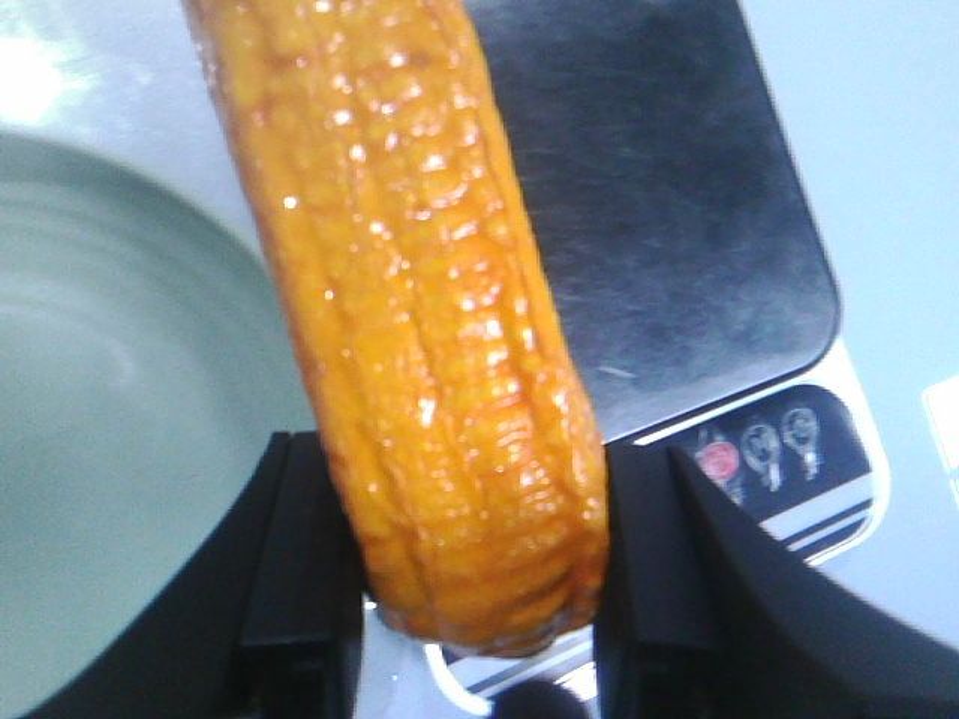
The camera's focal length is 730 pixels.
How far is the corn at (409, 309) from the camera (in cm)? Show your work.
Physical size ~ 3.3 cm
Opposite edges: (294, 346), (541, 269)
Apparent size = sqrt((541 - 294)**2 + (346 - 269)**2) = 259 px
Depth = focal length * physical size / apparent size = 730 * 3.3 / 259 = 9.3 cm
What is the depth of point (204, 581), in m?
0.08
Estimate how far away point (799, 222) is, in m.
0.21
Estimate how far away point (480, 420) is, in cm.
8.8
